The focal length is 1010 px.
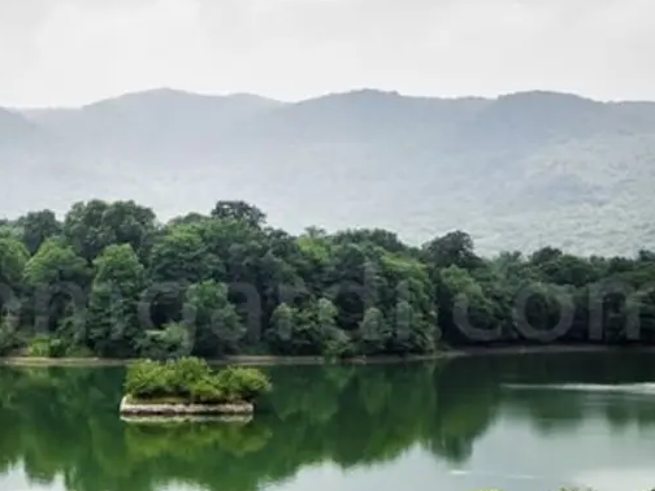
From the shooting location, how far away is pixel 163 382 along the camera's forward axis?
3748 cm

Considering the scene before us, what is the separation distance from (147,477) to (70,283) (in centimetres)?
3370

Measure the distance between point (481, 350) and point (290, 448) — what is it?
36231 mm

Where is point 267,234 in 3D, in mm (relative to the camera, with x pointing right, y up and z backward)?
(-3838, 667, -63398)

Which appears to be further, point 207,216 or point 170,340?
point 207,216

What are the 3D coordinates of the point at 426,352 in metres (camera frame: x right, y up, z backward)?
(5.71, -6.32, -60.42)

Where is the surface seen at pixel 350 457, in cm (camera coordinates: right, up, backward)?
(63, -623, -2978)

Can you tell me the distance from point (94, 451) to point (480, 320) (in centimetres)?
3955

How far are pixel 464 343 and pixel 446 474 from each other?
3899 cm

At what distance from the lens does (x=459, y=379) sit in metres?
50.4

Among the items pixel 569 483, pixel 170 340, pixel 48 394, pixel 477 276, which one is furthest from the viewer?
pixel 477 276

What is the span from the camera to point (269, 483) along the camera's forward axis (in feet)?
83.2

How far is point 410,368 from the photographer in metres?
55.5

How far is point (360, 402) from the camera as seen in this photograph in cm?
4196

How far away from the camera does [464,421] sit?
37.1 metres

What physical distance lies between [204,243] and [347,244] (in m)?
9.52

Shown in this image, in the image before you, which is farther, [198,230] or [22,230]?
[22,230]

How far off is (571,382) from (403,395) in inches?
393

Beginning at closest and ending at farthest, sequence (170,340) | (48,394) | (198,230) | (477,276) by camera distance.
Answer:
(48,394)
(170,340)
(198,230)
(477,276)

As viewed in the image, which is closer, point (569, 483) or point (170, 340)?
point (569, 483)

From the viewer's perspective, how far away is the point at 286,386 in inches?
1823

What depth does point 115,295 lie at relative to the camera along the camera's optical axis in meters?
53.9

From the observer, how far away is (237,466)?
91.4 ft
